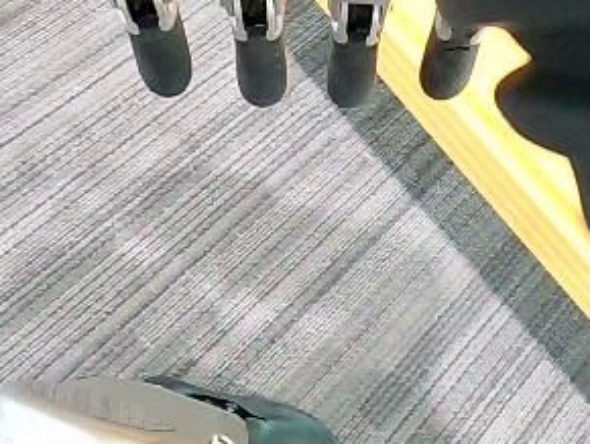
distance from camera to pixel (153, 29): 6.5 inches
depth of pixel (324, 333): 21.1 inches
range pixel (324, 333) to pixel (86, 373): 7.7 inches
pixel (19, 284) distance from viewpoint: 19.8 inches
